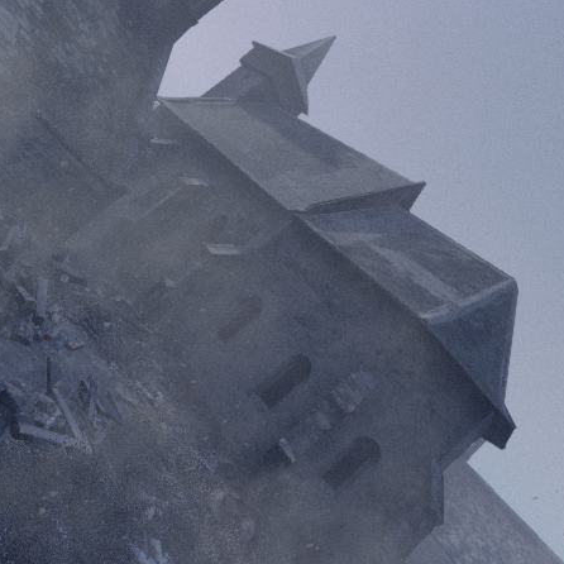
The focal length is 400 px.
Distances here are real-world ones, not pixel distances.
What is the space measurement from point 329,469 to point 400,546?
2.49 meters

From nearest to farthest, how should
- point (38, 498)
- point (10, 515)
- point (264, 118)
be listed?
point (10, 515)
point (38, 498)
point (264, 118)

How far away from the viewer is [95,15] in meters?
12.3

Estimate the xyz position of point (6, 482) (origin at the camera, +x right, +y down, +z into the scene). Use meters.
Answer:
(-3.48, 2.52, 5.07)

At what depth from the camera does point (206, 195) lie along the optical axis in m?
17.5

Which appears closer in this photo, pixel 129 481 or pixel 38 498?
pixel 38 498

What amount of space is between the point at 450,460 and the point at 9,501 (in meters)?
13.1

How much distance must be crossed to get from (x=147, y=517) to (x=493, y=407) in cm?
1000

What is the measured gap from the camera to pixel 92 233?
57.4ft

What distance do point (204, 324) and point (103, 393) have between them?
5.79 metres

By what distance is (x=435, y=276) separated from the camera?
46.8 feet

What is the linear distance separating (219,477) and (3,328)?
250 inches

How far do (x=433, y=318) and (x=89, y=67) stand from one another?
42.5 feet

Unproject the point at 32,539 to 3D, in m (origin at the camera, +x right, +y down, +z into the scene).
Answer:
(-2.98, 3.05, 4.83)

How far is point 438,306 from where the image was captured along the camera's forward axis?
1275cm

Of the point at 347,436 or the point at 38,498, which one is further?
the point at 347,436

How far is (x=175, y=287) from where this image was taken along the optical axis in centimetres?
1392

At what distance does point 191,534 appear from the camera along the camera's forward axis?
7693 mm

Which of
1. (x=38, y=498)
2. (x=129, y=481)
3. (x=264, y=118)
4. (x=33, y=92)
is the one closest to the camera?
(x=38, y=498)

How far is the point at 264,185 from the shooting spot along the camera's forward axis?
16368 millimetres

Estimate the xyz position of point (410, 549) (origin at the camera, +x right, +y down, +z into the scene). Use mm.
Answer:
(4123, 8623, 13884)

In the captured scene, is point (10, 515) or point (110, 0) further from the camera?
point (110, 0)

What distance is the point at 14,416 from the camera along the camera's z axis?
598cm
